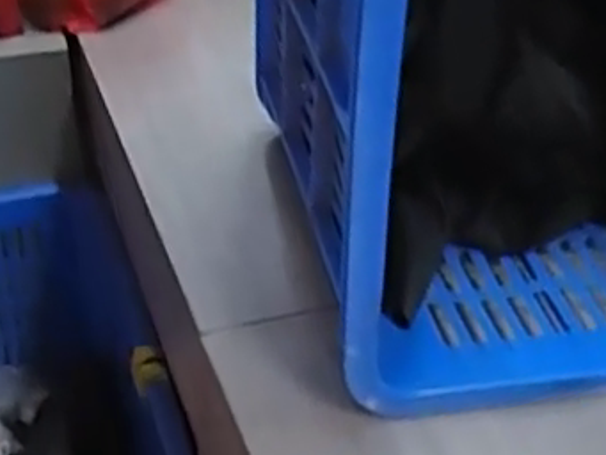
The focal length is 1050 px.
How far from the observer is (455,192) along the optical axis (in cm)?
63.9

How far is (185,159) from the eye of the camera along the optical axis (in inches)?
30.30

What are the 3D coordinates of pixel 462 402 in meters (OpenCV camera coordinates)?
(0.084, 0.093, 0.566)

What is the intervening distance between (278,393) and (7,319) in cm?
48.6

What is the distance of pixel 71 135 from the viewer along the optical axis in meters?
0.893

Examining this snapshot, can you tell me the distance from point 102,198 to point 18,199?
0.076m

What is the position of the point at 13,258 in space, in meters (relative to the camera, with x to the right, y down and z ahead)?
(-0.266, 0.029, 0.949)

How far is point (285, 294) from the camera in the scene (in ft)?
2.127

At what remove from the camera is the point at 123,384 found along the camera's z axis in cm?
99.6

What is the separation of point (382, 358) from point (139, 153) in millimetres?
301

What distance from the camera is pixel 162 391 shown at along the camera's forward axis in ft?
2.493

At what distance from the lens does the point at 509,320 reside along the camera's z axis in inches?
24.82

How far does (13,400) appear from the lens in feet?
3.343

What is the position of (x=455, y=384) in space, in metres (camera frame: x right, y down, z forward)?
(0.080, 0.083, 0.563)

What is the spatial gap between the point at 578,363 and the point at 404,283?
0.391 ft

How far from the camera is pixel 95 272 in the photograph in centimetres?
94.8

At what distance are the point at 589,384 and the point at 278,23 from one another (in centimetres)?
29.3

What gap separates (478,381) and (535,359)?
34 mm
